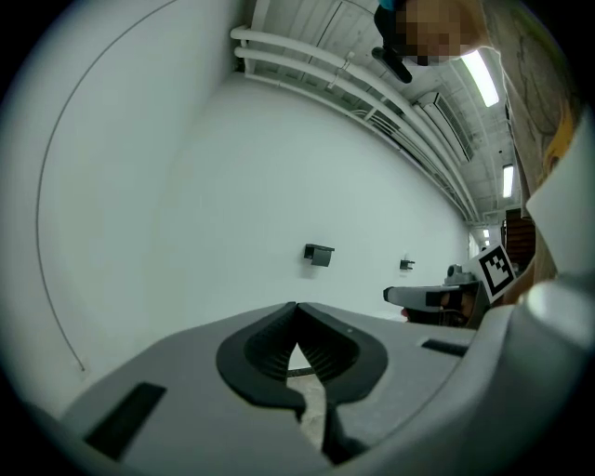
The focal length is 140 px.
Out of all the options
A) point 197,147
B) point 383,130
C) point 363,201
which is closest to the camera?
point 197,147

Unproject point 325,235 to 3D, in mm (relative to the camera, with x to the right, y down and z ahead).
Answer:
(216, 5, 1039)

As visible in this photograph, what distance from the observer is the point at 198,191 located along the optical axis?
2.572 ft

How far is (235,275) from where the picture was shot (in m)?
0.82

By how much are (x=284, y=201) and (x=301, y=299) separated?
70.9 centimetres

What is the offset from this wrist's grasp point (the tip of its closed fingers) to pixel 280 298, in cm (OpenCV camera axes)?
(-12.2, 38.0, 78.4)

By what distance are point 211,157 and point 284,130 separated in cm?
62.3

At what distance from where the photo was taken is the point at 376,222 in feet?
4.02

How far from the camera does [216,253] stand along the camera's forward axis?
79.6cm

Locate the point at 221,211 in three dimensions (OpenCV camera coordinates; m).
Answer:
(-0.482, -0.150, 0.825)

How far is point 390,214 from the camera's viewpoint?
131.7 cm

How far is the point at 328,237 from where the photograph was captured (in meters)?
1.05

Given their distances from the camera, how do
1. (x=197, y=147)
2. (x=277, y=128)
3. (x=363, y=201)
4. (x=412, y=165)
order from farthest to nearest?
(x=412, y=165)
(x=363, y=201)
(x=277, y=128)
(x=197, y=147)

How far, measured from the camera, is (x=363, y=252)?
3.754ft

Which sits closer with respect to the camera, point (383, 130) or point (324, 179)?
point (324, 179)

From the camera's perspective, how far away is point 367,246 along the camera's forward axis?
1167 mm

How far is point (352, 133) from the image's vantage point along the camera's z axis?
1.27 meters

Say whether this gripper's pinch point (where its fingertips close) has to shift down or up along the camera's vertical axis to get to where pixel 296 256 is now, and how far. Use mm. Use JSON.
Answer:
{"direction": "down", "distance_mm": 93}

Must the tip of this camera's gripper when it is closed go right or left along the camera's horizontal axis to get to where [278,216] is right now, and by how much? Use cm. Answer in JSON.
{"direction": "left", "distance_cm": 13.5}

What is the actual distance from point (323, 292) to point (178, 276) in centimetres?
100.7

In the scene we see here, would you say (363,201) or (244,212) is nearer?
(244,212)

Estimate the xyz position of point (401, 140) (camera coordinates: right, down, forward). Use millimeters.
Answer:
(1393, -1265, 1408)

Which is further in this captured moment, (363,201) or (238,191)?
(363,201)

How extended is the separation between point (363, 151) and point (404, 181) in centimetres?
74.9

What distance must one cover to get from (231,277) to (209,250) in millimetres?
215

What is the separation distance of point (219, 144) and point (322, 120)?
3.264 feet

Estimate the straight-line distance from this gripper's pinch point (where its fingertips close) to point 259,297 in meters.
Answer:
0.86
